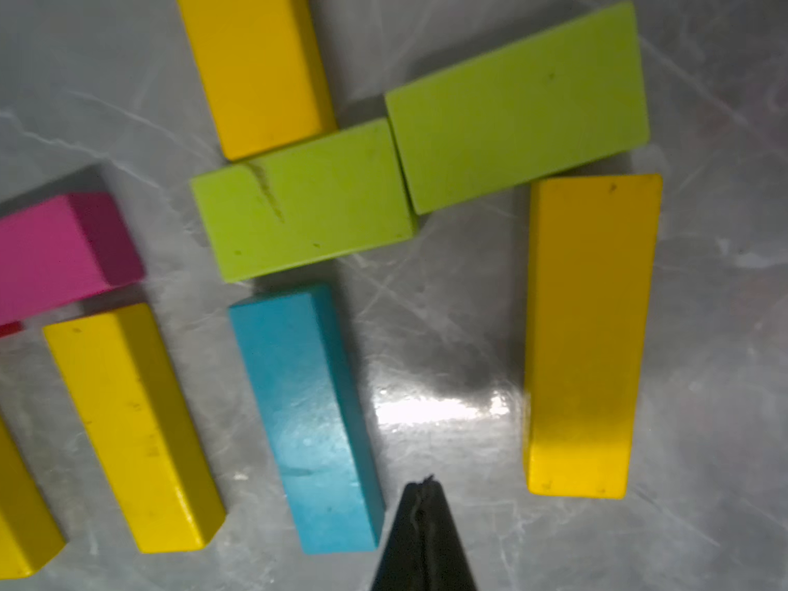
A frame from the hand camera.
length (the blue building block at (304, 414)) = 90 mm
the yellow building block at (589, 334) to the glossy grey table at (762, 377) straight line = 63 mm
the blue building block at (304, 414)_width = 33 mm
